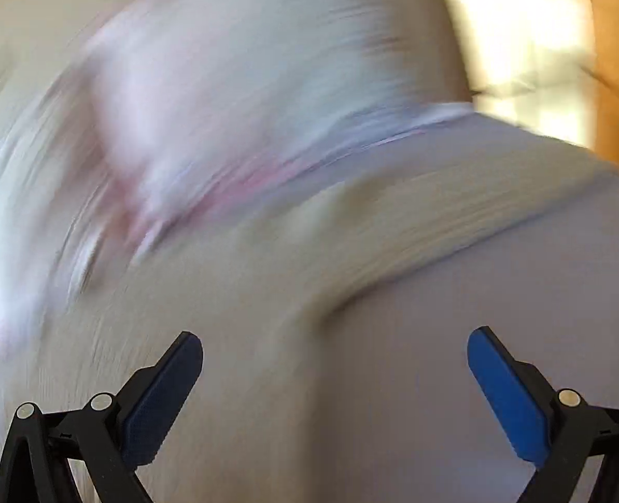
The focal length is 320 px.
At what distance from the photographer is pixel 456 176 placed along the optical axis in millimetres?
271

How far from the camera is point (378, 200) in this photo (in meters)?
0.283

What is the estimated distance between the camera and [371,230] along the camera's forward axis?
255mm

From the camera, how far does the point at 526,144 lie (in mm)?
270

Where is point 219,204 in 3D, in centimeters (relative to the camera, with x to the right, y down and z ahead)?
(-12.1, -6.2, 41.5)

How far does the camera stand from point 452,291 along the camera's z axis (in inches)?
7.56

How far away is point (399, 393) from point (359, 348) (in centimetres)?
4.1

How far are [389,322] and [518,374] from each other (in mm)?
124

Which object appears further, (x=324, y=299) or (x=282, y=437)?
(x=324, y=299)

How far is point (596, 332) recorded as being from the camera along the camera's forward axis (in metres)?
0.124

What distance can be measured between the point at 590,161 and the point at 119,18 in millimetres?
641

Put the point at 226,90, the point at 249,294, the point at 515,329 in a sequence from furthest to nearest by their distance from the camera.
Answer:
the point at 226,90 > the point at 249,294 > the point at 515,329

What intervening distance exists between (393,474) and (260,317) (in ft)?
0.479

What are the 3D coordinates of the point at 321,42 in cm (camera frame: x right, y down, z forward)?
(1.0, -23.6, 30.7)

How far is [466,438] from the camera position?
12.3 centimetres

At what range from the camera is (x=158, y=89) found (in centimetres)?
32.7

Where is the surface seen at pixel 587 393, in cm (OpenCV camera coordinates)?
(14.2, 7.7, 10.6)

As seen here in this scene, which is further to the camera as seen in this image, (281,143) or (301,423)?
(281,143)

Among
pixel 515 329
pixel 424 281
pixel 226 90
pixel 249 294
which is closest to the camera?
pixel 515 329

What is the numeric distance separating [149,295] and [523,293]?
35.1 centimetres

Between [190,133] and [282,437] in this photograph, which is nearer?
[282,437]

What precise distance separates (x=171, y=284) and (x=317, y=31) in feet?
1.064

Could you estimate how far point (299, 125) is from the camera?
0.362m
